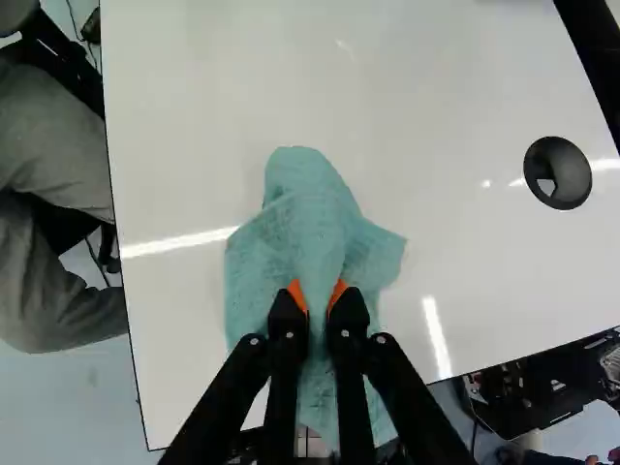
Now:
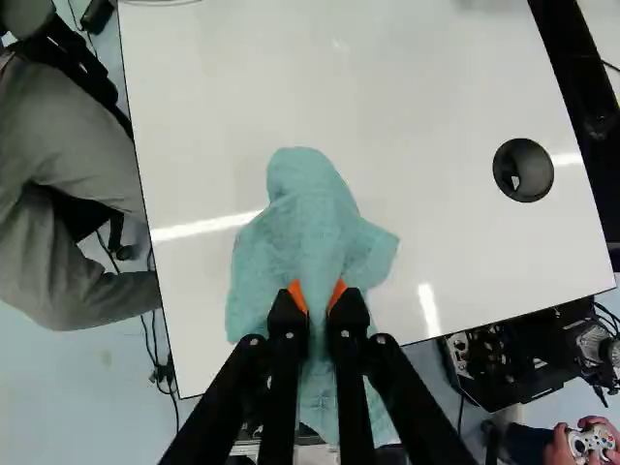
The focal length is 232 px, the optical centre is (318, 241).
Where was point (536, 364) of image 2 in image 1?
[554, 386]
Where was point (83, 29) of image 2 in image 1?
[84, 39]
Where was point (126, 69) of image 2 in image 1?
[103, 61]
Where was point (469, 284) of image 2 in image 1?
[504, 307]
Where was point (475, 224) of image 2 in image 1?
[507, 235]
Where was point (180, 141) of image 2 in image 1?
[161, 139]
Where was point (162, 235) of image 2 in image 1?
[134, 249]
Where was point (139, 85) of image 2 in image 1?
[117, 77]
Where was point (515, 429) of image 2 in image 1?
[532, 457]
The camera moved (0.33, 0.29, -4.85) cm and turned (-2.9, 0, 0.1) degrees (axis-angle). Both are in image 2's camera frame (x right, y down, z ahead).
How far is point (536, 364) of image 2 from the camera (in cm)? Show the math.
Same point in image 1: (554, 386)
Lens distortion: too large to triangulate
Estimated depth ~ 86.6 cm
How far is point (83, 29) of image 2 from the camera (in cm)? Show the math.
Same point in image 1: (84, 39)
Lens distortion: too large to triangulate
Estimated depth ~ 106.9 cm
